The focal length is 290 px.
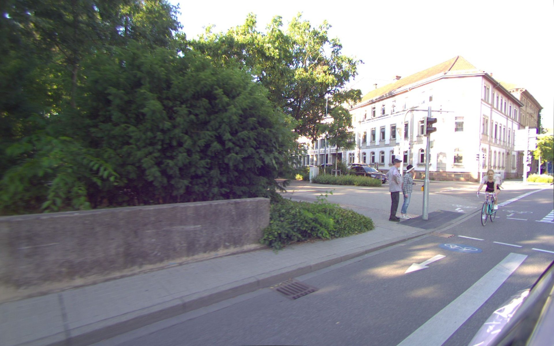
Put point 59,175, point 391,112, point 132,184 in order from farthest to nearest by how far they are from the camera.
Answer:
point 391,112 > point 132,184 > point 59,175

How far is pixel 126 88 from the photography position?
192 inches

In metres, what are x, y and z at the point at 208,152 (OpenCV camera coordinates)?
(-1.17, -0.31, 5.18)

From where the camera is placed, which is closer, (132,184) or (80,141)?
(80,141)

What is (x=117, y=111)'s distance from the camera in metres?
5.00

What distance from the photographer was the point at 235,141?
17.7ft

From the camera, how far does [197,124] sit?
523cm

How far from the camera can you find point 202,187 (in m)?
5.33

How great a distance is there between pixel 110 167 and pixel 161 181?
753 millimetres

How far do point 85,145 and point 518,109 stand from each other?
198ft

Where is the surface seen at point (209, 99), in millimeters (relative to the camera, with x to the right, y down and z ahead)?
(-1246, -1305, 5544)

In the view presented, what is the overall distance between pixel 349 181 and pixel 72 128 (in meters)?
19.6

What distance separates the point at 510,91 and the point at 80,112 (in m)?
52.0

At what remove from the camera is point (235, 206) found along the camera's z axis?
458cm

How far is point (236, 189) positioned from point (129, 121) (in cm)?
224

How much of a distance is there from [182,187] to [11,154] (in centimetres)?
276

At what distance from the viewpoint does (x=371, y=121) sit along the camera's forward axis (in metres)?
48.7

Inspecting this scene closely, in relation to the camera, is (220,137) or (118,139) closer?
(118,139)

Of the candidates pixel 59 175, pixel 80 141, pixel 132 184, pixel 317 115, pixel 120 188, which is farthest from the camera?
pixel 317 115

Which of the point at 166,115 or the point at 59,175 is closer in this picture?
the point at 59,175

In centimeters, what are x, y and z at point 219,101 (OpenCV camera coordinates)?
(-97, -118, 513)

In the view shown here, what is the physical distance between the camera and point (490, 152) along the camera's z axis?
3548 centimetres

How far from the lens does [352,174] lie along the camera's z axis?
77.7 feet
